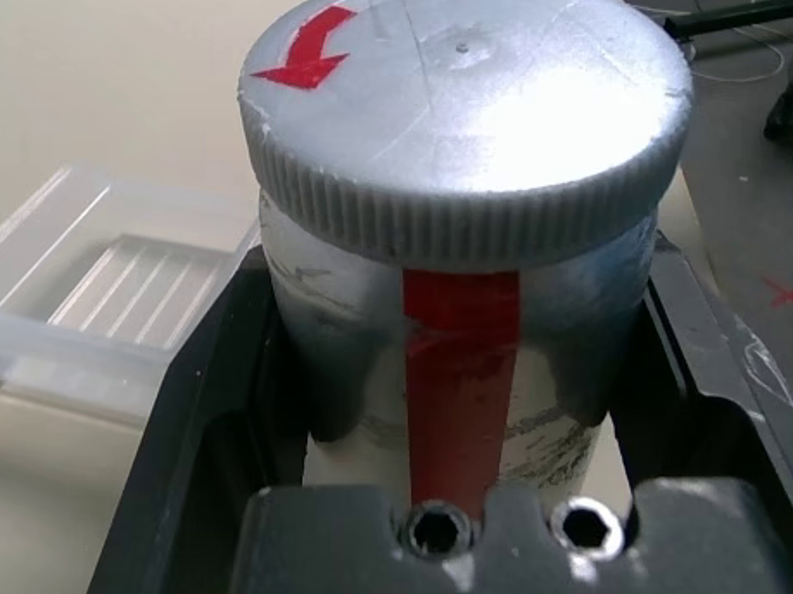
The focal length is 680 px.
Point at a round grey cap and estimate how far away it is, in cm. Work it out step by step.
Position in the image: (446, 120)
Edge pixels: (244, 120), (686, 120)
Apparent size = 686 - 244 = 442 px
Real size ~ 4.9 cm
Distance = focal length * real size / apparent size = 680 * 4.9 / 442 = 7.5 cm
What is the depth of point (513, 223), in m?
0.067
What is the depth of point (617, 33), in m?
0.086
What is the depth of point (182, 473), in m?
0.072
